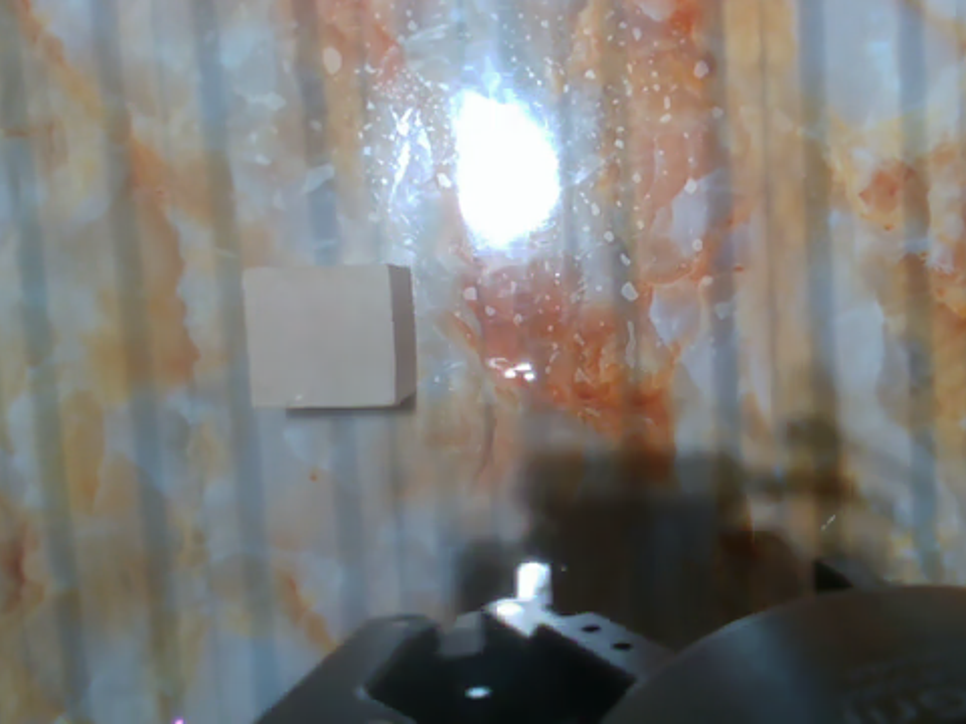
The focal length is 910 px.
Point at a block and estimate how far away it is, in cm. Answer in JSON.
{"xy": [327, 312], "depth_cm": 36.2}
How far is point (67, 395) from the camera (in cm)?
42.3
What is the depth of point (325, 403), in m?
0.365
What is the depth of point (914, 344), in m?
0.426
